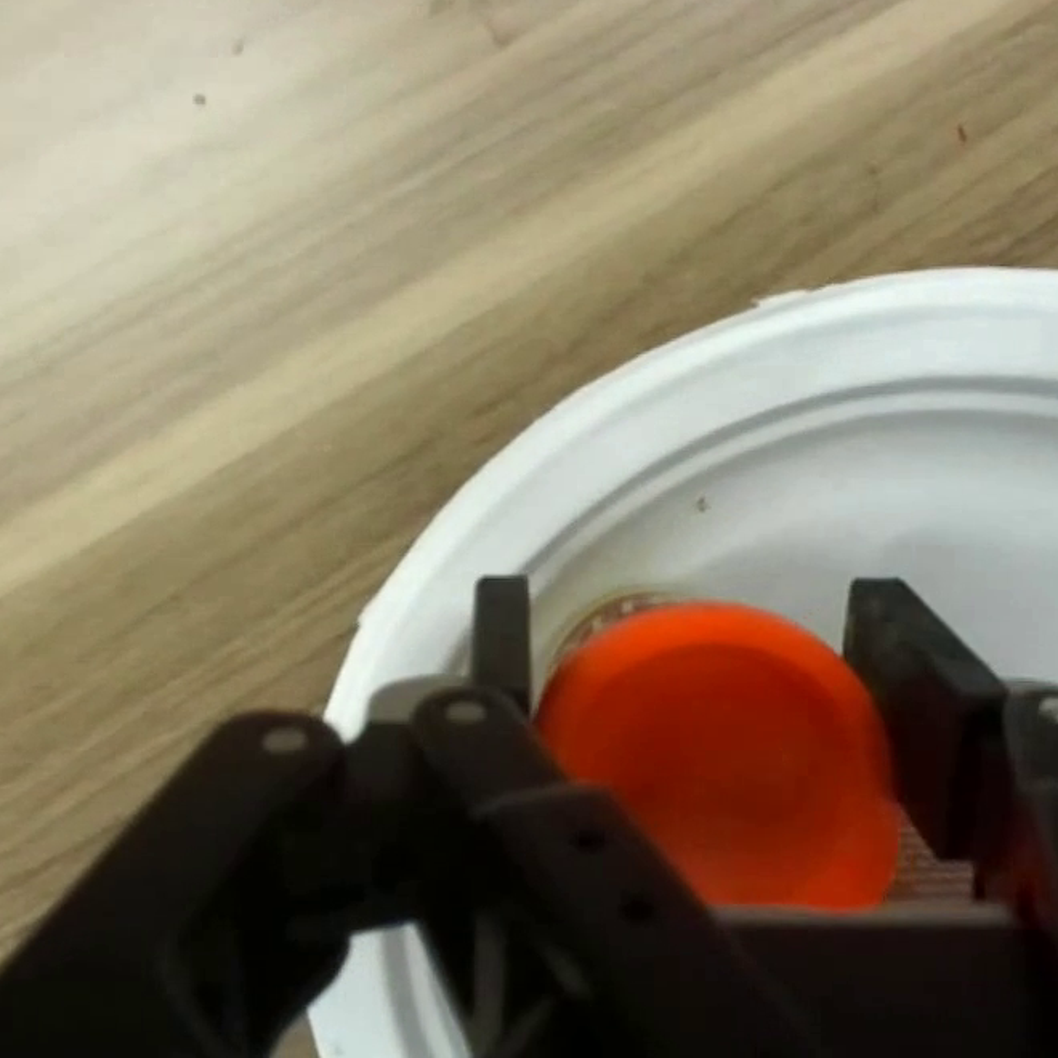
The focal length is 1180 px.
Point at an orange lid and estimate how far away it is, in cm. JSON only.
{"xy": [706, 710], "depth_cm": 15.2}
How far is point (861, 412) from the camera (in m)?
0.184
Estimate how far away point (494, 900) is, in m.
0.099
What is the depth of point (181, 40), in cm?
19.0
